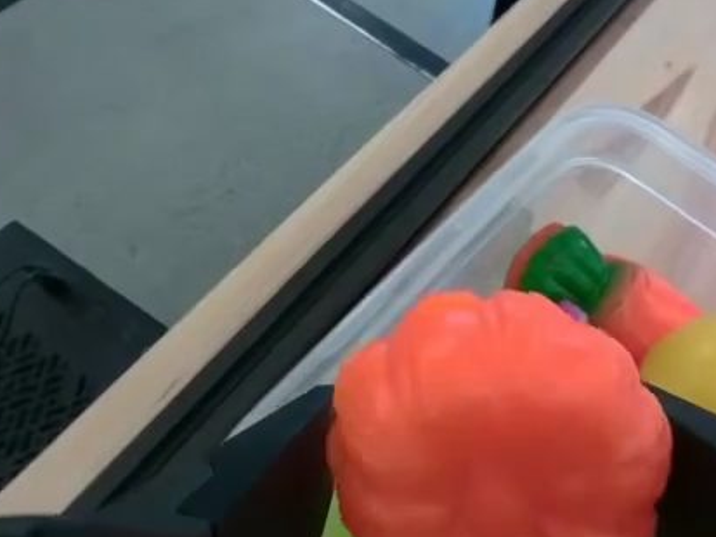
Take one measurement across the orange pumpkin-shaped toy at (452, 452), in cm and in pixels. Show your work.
Physical span ≈ 5.1 cm
Edges: (330, 452), (670, 452)
Span in pixels = 670 - 330 = 340 px
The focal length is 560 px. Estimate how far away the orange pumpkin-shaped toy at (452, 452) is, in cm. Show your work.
Distance = focal length · physical span / span in pixels = 560 · 5.1 / 340 = 8.4 cm
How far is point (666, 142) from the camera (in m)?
0.165
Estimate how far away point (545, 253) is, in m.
0.173
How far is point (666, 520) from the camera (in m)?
0.086
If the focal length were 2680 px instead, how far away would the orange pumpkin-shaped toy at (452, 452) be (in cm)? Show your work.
Distance = focal length · physical span / span in pixels = 2680 · 5.1 / 340 = 40.2 cm
